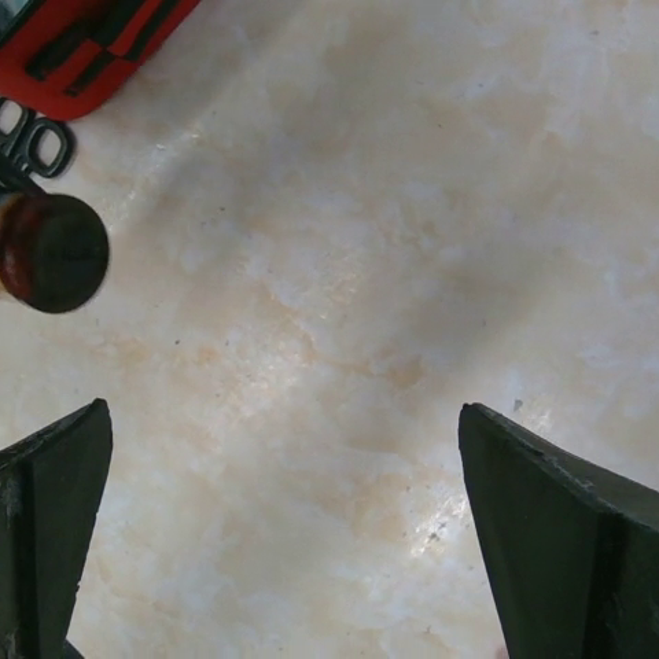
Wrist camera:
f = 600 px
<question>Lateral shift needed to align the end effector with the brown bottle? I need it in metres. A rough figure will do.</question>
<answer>0.09m left</answer>
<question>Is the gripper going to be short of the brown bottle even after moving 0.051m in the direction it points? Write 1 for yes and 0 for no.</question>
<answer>1</answer>
